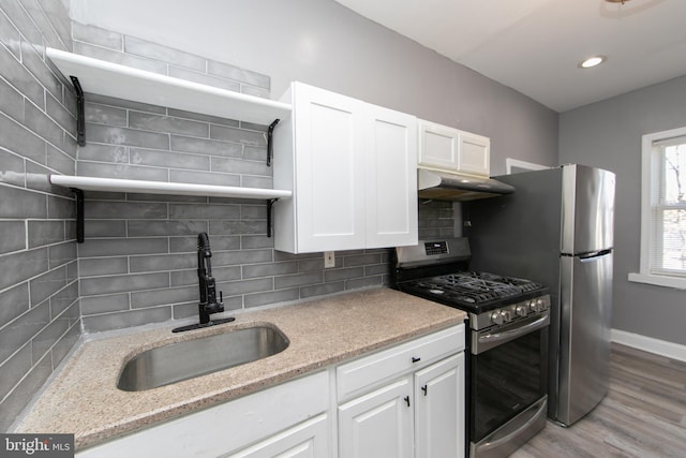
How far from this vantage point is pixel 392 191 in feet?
5.16

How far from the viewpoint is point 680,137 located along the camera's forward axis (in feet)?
8.55

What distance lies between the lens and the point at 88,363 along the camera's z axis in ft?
3.07

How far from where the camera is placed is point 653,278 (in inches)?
107

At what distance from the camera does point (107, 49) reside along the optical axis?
113 cm

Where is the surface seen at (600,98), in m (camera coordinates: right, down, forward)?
(2.86, -1.45, 3.01)

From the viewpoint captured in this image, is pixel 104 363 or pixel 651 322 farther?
pixel 651 322

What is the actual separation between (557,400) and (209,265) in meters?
2.36

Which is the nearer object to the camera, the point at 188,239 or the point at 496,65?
the point at 188,239

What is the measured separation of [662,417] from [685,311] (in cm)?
136

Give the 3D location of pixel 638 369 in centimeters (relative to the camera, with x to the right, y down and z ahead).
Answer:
(268, 128, 246)

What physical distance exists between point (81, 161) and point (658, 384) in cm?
412

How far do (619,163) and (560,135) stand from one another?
0.70m

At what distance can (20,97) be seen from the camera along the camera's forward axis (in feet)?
2.31

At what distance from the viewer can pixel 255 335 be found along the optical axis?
133cm

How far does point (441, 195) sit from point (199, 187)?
5.38 ft

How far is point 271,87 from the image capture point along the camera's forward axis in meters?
1.50

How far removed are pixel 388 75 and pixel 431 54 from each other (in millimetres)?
553

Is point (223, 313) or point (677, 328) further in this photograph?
point (677, 328)

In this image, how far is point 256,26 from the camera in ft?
4.76

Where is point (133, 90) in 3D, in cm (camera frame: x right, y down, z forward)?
(-84, -55, 108)

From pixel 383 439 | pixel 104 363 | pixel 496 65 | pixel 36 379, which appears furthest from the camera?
pixel 496 65

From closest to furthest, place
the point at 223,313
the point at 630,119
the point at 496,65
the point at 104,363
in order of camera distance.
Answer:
the point at 104,363
the point at 223,313
the point at 496,65
the point at 630,119
